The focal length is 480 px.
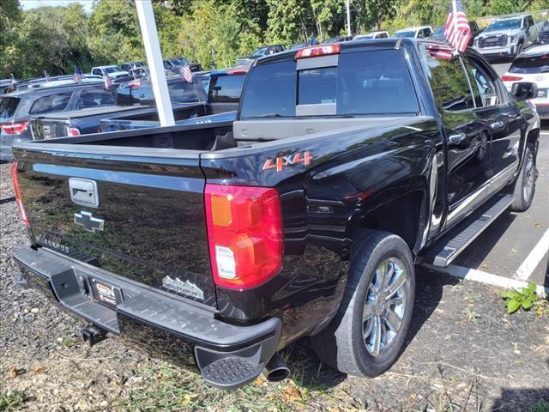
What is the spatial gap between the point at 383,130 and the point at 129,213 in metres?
1.57

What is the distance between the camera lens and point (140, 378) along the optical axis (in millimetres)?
3139

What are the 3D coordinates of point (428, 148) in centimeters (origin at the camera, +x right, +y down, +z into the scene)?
(105, -39, 327)

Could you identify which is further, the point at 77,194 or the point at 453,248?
the point at 453,248

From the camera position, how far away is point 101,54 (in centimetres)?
4716

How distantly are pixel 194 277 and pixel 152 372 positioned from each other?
1.27 meters

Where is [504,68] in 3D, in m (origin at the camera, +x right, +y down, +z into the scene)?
(10.11, -6.05, 21.06)

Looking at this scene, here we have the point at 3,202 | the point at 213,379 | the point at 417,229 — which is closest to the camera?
the point at 213,379

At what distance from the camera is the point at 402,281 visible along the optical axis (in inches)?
124

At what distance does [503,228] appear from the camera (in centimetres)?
540

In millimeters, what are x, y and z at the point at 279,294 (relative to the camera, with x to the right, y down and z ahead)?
(22, 411, 2219)

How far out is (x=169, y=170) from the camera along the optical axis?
218cm

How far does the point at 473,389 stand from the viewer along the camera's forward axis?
2.85 m

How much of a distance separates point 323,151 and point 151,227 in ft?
3.10

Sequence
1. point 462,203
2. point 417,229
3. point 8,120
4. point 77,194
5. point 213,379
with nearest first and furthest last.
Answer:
1. point 213,379
2. point 77,194
3. point 417,229
4. point 462,203
5. point 8,120

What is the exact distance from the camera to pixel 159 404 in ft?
9.41

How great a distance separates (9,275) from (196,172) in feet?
12.1

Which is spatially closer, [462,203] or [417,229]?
[417,229]

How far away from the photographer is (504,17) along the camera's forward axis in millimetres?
24812

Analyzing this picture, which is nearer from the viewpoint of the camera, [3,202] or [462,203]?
[462,203]

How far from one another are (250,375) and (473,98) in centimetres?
332

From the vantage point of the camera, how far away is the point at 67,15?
66.6 metres

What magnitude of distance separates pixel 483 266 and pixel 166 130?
10.2ft
